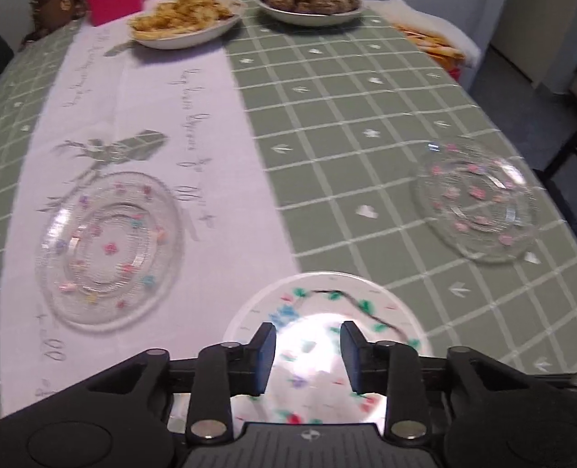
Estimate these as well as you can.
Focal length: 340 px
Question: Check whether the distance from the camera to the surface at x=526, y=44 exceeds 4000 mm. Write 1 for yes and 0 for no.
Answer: 0

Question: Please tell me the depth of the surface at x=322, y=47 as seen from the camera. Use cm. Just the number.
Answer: 45.9

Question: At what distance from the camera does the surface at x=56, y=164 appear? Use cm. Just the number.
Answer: 33.6

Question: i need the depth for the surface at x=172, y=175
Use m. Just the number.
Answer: 0.322

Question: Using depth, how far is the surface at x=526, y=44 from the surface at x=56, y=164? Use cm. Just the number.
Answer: 276.9

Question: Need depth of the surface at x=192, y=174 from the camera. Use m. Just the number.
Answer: 0.323

